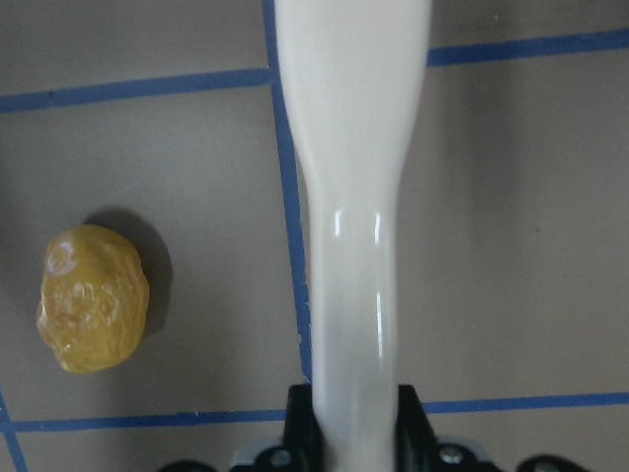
Question: Do you think the point at (138, 362) or the point at (623, 27) is closer to the camera?
Answer: The point at (623, 27).

Question: What distance is the point at (406, 210) from the camera at?
Answer: 31.0 centimeters.

Question: Depth to the point at (308, 296), please.
Answer: 33.5 centimeters.

Question: Which of these is closer to the viewer: the point at (374, 363) or the point at (168, 144)?
Answer: The point at (374, 363).

Question: Estimate the camera's range to the point at (0, 209).
Answer: 32.7 centimeters.

